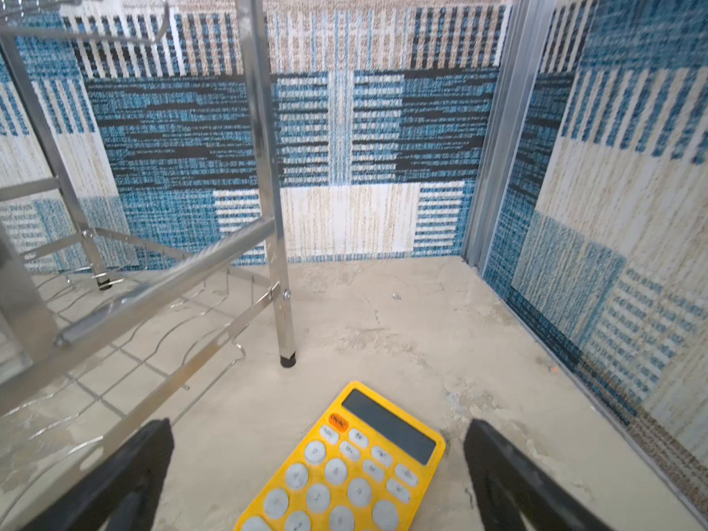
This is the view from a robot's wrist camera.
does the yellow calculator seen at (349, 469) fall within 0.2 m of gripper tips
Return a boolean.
true
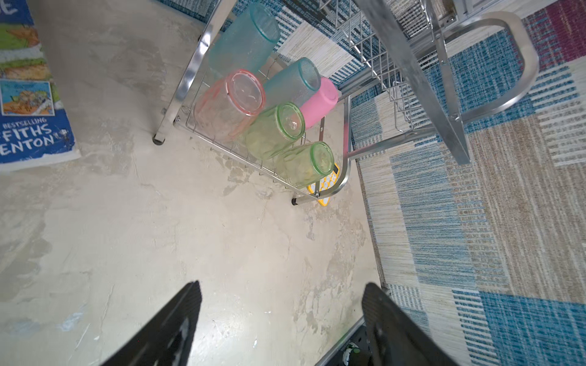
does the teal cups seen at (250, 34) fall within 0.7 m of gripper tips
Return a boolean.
true
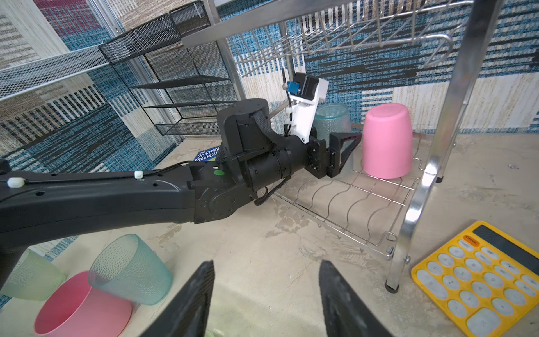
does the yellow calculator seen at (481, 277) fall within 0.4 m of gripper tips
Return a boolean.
true
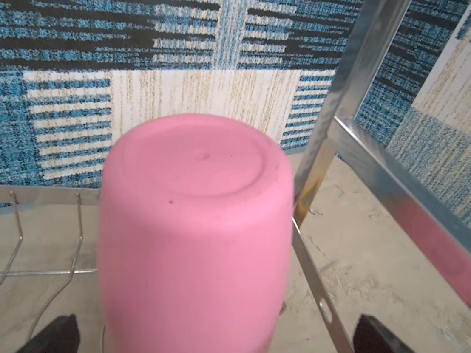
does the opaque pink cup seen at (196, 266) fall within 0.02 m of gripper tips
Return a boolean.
false
